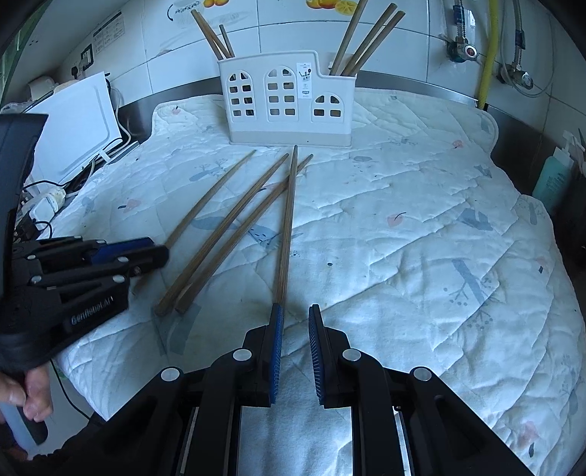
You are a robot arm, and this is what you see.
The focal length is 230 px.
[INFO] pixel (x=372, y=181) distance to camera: 0.24 m
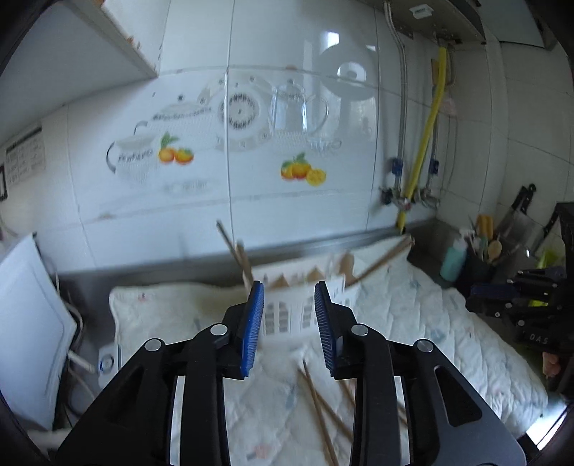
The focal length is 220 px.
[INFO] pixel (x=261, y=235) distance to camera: 0.46 m
